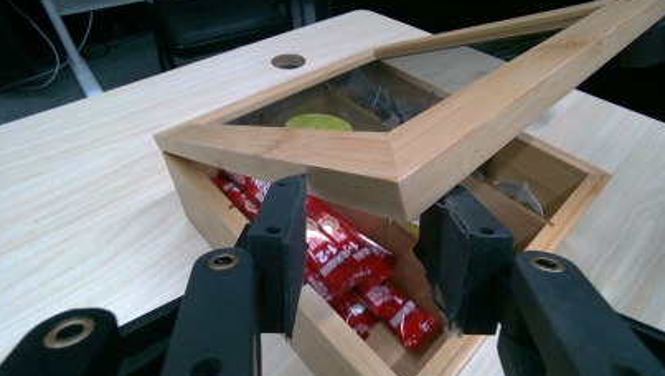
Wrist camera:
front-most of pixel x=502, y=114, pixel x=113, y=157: pixel x=502, y=114
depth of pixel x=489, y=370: 228 mm
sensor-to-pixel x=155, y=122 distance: 407 mm
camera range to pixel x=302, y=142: 143 mm
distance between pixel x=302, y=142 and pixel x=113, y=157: 305 mm
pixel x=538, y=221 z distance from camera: 222 mm
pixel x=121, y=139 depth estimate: 384 mm
